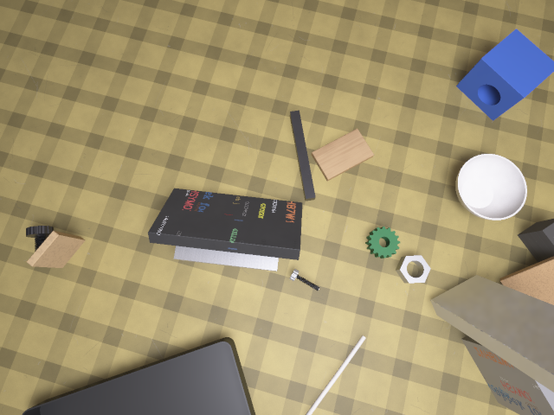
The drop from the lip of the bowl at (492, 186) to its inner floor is 3.2 centimetres.
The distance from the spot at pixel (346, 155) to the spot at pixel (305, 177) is 6.4 centimetres.
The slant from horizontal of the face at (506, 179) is 57 degrees.
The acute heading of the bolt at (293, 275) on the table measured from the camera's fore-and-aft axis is 60 degrees.
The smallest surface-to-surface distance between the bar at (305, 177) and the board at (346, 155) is 0.6 centimetres.
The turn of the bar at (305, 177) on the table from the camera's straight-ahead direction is 9 degrees.
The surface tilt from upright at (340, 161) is 90 degrees.
